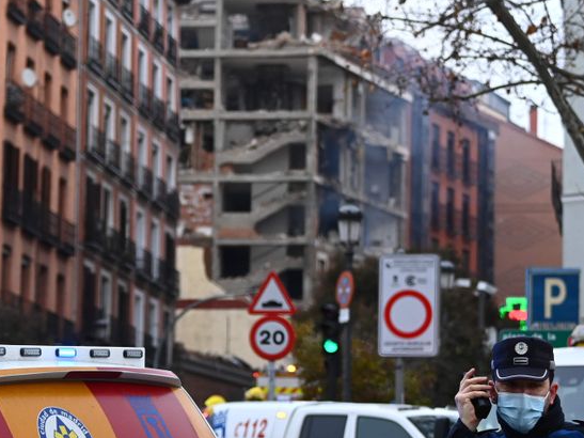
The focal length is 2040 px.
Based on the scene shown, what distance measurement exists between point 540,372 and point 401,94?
18.5m

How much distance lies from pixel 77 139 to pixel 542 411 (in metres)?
64.8

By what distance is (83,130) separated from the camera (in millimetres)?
71061

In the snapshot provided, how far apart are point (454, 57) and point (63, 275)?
46.2 m

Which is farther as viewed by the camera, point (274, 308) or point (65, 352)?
point (274, 308)

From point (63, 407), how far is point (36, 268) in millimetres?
59652

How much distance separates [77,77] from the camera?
70.5m

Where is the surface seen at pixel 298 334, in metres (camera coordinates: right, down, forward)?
(0.18, 3.33, 58.61)

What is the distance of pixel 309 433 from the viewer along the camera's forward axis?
69.0 ft

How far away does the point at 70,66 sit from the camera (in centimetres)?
6953

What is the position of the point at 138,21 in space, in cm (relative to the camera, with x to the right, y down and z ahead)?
(-599, -767, 7951)

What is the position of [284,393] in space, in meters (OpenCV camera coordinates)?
(-0.15, 3.45, 40.26)

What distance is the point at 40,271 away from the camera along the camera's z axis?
66983mm

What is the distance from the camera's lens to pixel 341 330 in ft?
99.6

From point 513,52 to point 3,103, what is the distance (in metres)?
39.0

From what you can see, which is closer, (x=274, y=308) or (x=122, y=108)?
(x=274, y=308)

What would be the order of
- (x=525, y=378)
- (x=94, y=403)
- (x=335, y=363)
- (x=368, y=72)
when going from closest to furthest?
1. (x=525, y=378)
2. (x=94, y=403)
3. (x=368, y=72)
4. (x=335, y=363)

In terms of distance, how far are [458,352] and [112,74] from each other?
16606mm

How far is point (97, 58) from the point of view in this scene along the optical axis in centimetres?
7235

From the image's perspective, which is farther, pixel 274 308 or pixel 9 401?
pixel 274 308

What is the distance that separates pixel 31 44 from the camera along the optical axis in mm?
65164

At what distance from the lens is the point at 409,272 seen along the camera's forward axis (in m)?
22.7

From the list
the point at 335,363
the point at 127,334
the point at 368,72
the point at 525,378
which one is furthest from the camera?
the point at 127,334
